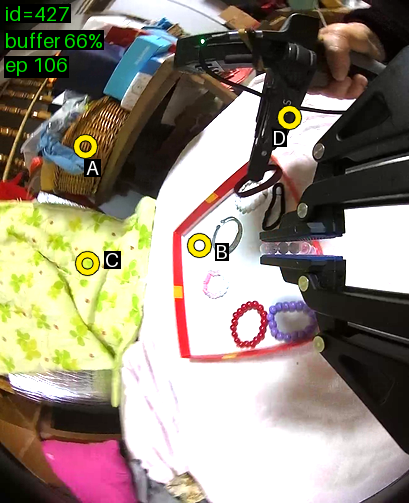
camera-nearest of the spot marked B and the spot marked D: The spot marked D.
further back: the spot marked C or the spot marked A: The spot marked C.
